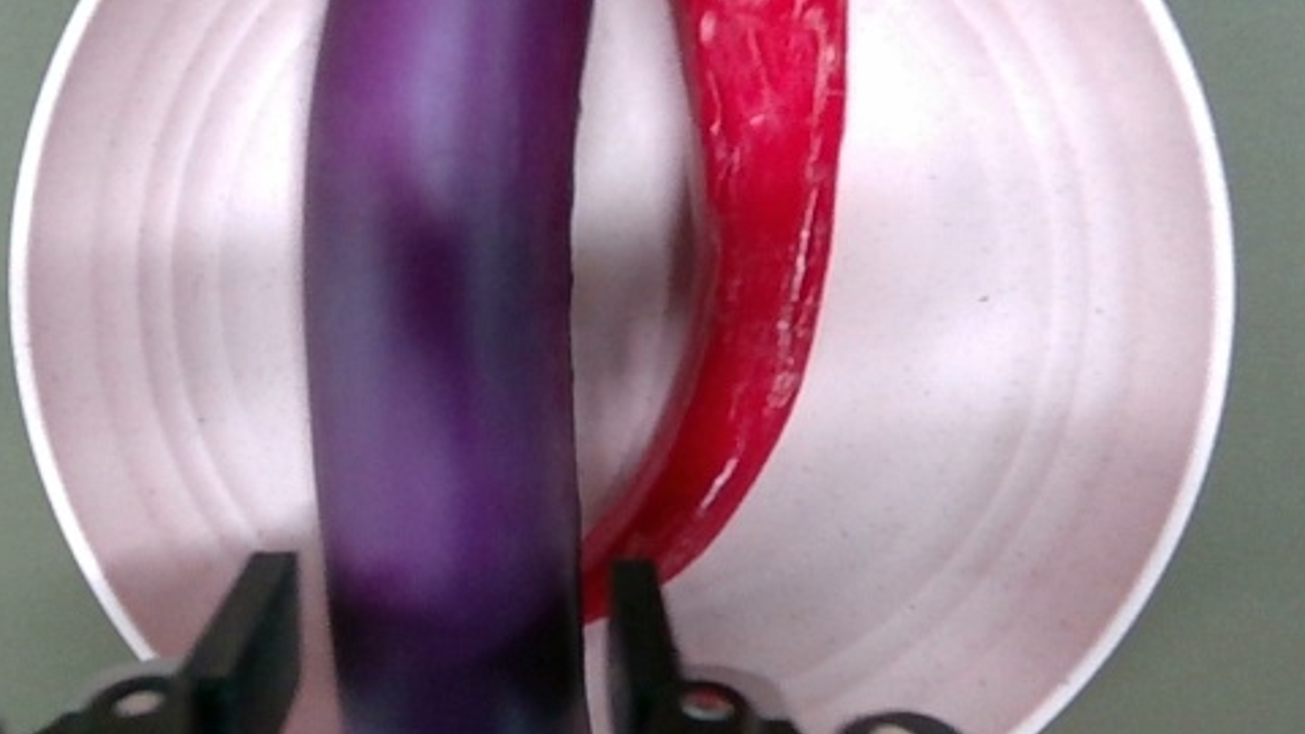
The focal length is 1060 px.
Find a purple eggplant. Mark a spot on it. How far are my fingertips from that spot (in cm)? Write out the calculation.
Where the fingertips would meet: pixel (450, 611), depth ≈ 16.4 cm
Purple eggplant: pixel (439, 194), depth ≈ 13.7 cm
Forward = object depth - fingertip depth = 13.7 - 16.4 = -2.7 cm
Right of the fingertips ≈ 0.0 cm
Down from the fingertips ≈ -6.5 cm
Total distance = √(forward² + right² + down²) = √((-2.7)² + 0.0² + (-6.5)²) = 7.0 cm
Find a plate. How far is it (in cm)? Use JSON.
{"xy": [958, 528], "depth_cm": 18.3}
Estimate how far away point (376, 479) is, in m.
0.139
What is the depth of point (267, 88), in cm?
18.6
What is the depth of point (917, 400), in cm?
18.7
